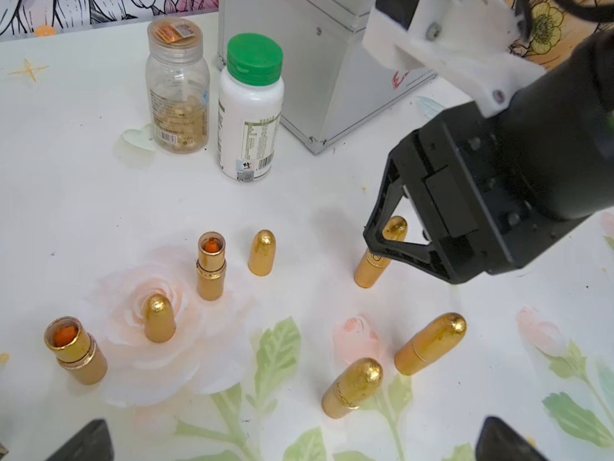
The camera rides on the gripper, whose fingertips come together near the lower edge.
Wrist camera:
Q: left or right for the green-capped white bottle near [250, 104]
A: Pretty sure it's left.
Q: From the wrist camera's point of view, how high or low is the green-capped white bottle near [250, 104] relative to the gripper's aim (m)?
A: 0.040 m up in the tool frame.
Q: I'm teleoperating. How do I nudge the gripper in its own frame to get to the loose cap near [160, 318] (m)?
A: Go 0.086 m left, 0.062 m down and 0.122 m forward.
